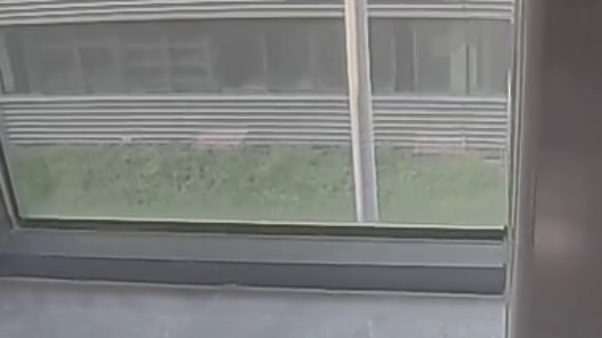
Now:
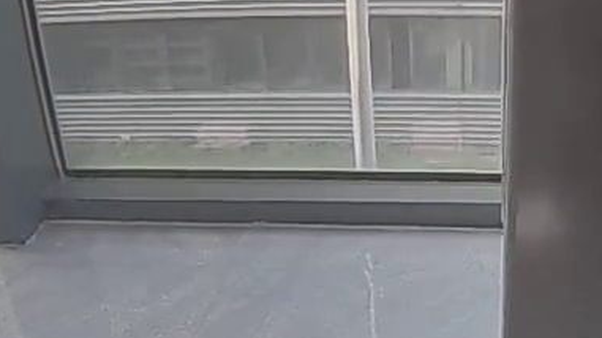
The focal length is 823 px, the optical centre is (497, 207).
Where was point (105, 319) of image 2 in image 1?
out of view
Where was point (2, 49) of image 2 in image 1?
out of view
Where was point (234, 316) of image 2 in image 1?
out of view
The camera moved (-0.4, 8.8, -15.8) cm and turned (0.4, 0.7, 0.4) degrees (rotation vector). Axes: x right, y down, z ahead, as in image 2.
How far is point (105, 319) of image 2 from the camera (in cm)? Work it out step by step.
In image 1: out of view, so can't triangulate
Depth ≈ 104.6 cm
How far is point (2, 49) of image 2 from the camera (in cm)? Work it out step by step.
In image 1: out of view, so can't triangulate
Depth ≈ 112.9 cm
